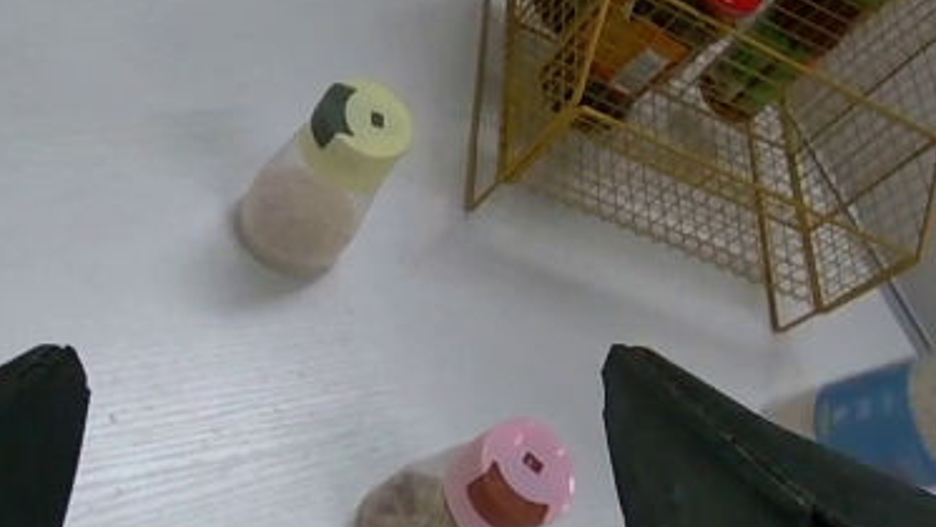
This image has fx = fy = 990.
Question: For the yellow cap seen at column 355, row 136, is its width over 90 mm? (yes/no)
Answer: no

Question: So how far away from us is the yellow cap seen at column 355, row 136 in this picture, in mm? A rough figure will do. Number only.
Answer: 458

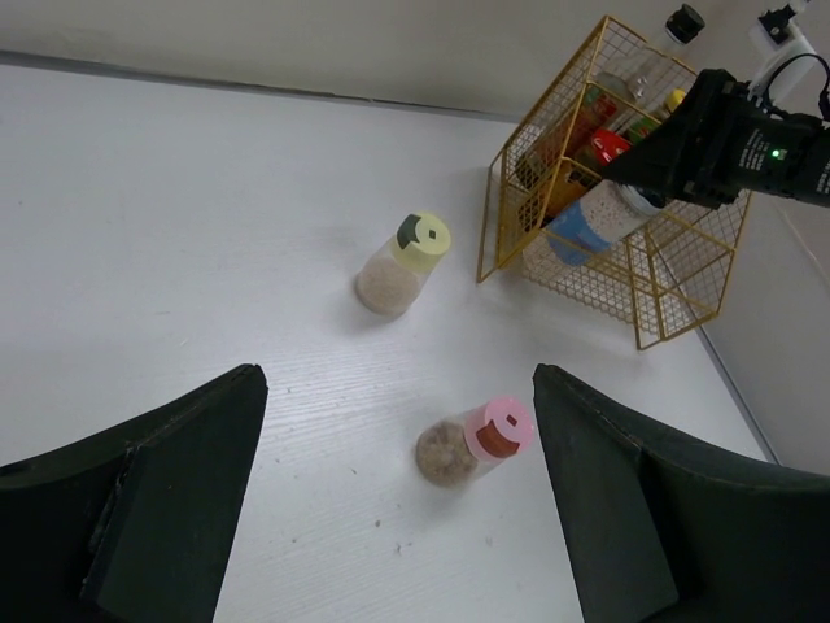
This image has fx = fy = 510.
Question: So how far away from us is the yellow cap seen at column 422, row 240 in this picture, in mm? A rough figure will do. Number only.
Answer: 443

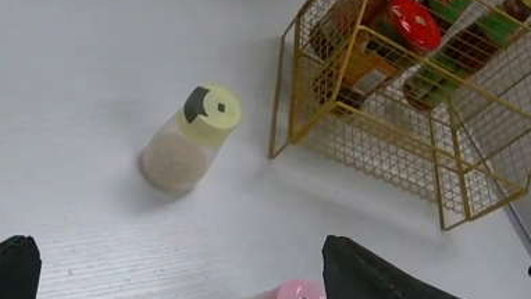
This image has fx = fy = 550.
Question: So how far away from us is the yellow cap seen at column 207, row 117 in this picture, in mm? A rough figure will do. Number only.
Answer: 448

